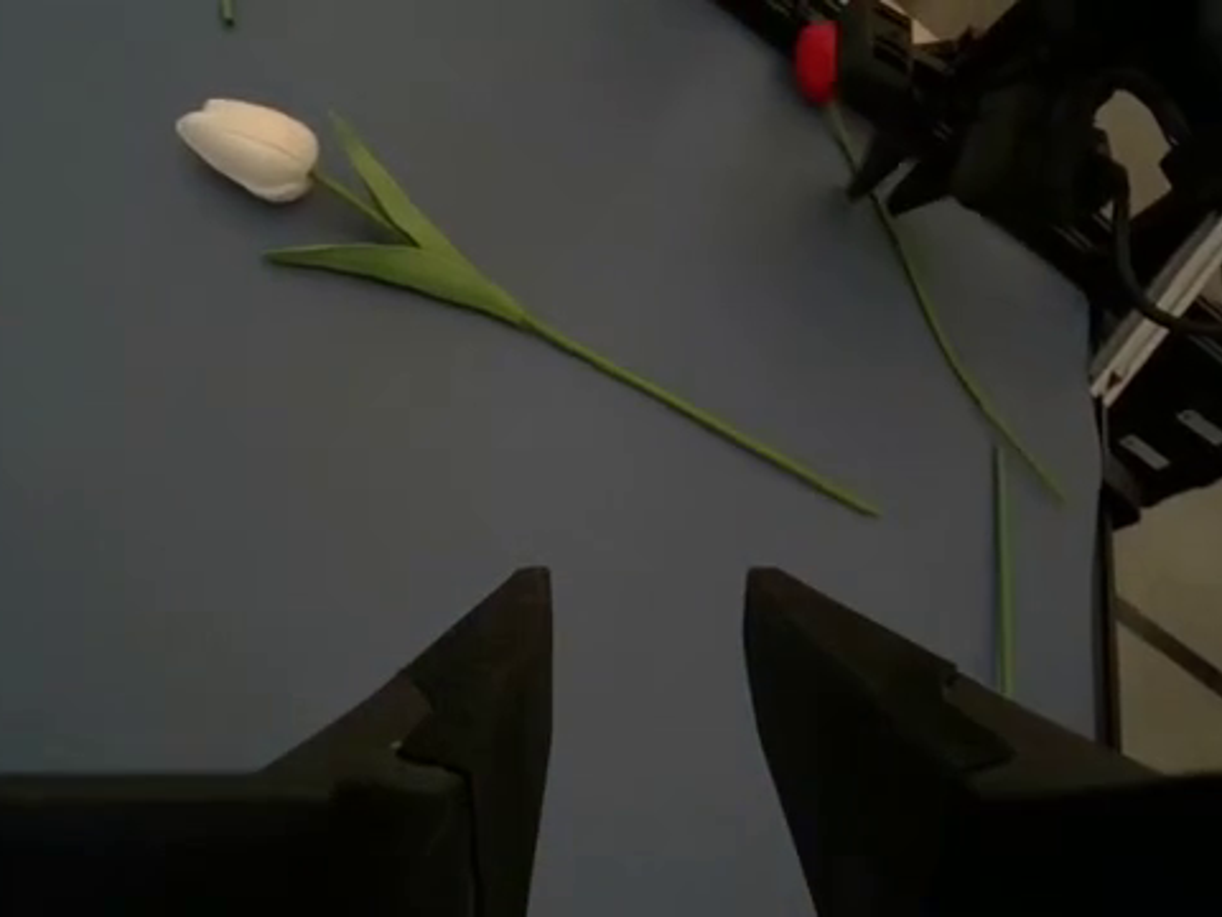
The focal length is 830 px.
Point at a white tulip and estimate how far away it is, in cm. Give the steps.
Position in the image: (248, 138)
Opposite edges: (232, 177), (266, 109)
Span in pixels = √((266 - 232)² + (177 - 109)²) = 76 px
Physical span ≈ 2.9 cm
Depth = focal length · physical span / span in pixels = 830 · 2.9 / 76 = 31.7 cm
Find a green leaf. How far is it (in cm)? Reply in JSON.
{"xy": [416, 268], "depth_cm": 32.7}
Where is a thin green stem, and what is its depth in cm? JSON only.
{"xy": [1006, 429], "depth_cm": 47.4}
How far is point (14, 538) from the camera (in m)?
0.232
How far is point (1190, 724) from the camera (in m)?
1.857
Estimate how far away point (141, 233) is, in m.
0.290
